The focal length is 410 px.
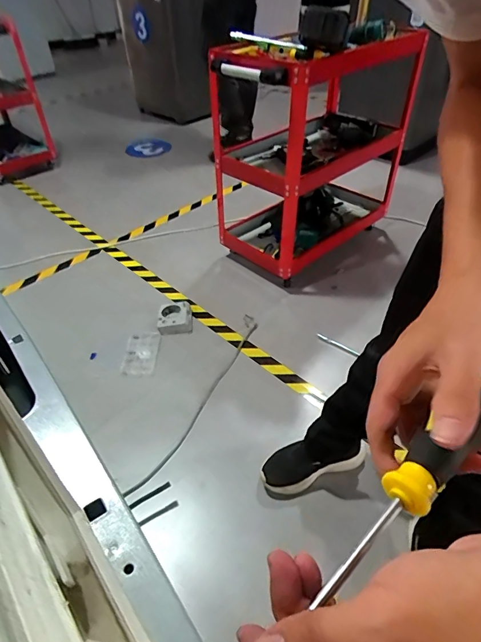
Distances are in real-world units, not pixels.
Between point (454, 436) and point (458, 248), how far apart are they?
14.1 cm

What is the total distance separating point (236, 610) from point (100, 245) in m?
1.406

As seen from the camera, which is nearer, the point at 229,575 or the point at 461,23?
the point at 461,23

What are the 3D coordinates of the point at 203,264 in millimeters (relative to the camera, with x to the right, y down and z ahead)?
(-147, -227, 1632)

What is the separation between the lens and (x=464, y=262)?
26.8 centimetres

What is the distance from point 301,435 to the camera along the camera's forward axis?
1050 millimetres

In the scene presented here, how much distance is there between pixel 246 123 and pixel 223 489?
1898 mm

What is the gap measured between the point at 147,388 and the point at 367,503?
0.659m

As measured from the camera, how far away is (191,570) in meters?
0.833

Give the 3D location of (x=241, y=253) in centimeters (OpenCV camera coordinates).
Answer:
(0.4, -27.6, 167.6)

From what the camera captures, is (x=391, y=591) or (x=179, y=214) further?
(x=179, y=214)

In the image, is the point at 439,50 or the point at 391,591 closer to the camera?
the point at 391,591

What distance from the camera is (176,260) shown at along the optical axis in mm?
1648

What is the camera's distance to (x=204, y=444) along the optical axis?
1046mm

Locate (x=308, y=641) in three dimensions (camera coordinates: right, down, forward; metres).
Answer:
(0.027, 0.126, 0.160)

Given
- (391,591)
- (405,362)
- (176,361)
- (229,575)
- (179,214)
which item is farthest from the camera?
(179,214)

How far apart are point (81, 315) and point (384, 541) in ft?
3.729

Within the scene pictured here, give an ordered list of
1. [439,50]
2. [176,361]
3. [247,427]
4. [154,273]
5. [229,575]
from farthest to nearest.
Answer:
[439,50] → [154,273] → [176,361] → [247,427] → [229,575]

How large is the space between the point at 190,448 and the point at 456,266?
883 millimetres

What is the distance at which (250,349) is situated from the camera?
4.125 feet

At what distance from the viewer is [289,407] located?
111.4 cm

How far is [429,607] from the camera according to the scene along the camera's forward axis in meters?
0.147

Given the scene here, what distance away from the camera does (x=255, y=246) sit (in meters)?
1.513
